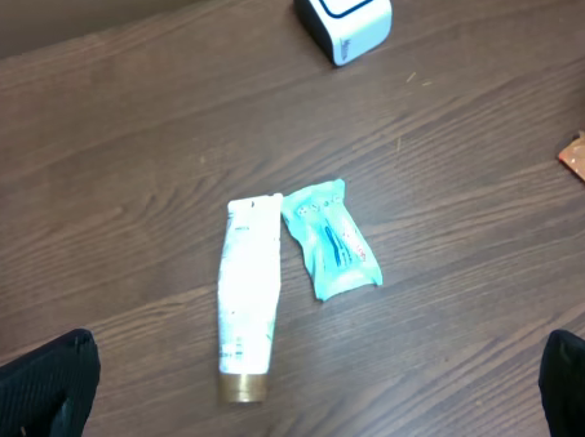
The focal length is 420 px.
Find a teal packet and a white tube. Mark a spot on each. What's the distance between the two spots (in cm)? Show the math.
Teal packet: at (341, 263), depth ~ 45.4 cm
White tube: at (249, 267), depth ~ 44.7 cm
Offset across the image ~ 9.8 cm
Depth offset = 45.4 - 44.7 = 0.7 cm
Straight-line distance = sqrt(offset across the image**2 + depth offset**2) = sqrt(9.8**2 + 0.7**2) = 9.8 cm
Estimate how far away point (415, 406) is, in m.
0.437
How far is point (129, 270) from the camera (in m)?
0.480
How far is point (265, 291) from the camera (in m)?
0.444
